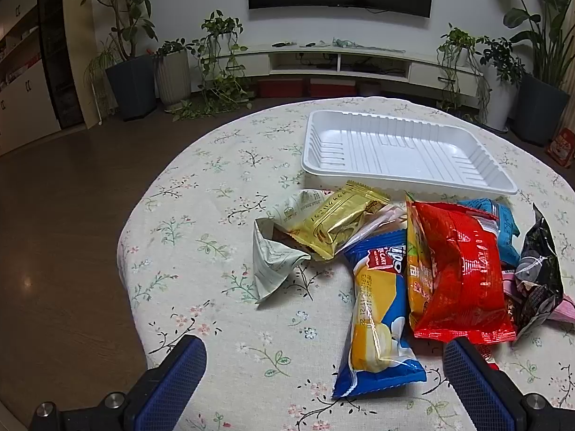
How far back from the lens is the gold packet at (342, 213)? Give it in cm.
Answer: 25.6 cm
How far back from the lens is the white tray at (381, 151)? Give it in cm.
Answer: 42.5 cm
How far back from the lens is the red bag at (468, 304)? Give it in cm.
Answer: 17.7 cm
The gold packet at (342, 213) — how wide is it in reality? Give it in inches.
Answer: 1.7 in
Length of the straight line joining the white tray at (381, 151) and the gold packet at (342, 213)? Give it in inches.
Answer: 8.7 in
